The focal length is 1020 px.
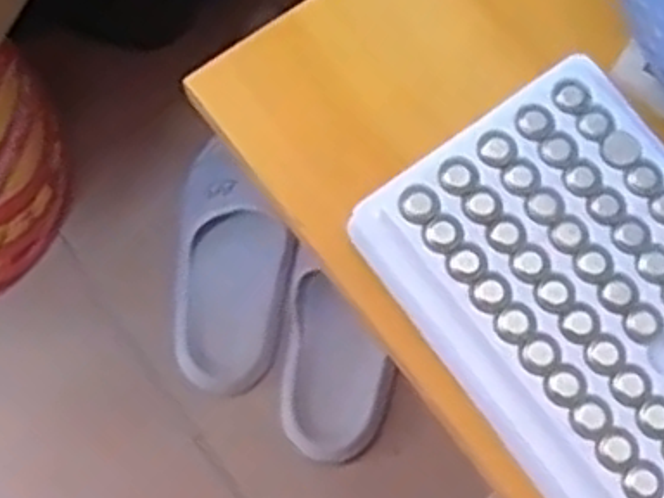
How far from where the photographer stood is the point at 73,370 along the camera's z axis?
35.15 inches

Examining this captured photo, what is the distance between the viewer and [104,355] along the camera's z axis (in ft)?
2.941

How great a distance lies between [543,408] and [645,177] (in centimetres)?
8.0

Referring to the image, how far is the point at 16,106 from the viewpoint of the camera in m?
0.731

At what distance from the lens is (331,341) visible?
0.810m

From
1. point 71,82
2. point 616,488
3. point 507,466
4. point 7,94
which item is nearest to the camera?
point 616,488

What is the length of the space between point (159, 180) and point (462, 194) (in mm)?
611

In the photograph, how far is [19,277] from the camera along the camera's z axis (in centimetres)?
85.5

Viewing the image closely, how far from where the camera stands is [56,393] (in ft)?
2.921

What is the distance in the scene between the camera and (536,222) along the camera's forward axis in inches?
12.17

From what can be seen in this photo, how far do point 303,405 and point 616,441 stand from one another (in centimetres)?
53.1

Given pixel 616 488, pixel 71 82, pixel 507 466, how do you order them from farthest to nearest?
pixel 71 82, pixel 507 466, pixel 616 488

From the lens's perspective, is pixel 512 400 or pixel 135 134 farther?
pixel 135 134

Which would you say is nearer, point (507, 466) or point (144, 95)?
point (507, 466)

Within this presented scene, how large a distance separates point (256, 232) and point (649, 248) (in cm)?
53.1

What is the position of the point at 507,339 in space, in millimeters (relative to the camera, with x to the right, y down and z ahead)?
(52, 27, 300)

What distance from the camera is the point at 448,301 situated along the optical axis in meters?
0.304

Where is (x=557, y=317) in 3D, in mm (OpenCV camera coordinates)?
(67, 20, 300)

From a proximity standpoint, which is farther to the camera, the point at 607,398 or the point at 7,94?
the point at 7,94

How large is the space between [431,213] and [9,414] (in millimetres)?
664

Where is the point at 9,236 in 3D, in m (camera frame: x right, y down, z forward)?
(-0.245, -0.010, 0.789)

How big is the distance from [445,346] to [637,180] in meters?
0.080

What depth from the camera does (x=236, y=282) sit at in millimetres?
818
